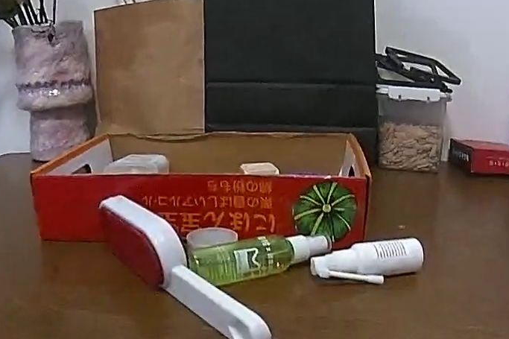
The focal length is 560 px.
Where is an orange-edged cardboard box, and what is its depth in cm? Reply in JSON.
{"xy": [319, 193], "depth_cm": 48.1}
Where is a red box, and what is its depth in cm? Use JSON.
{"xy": [472, 156], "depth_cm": 71.9}
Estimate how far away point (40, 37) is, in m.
0.846
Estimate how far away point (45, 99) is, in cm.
88.3
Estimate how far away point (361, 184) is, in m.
0.470
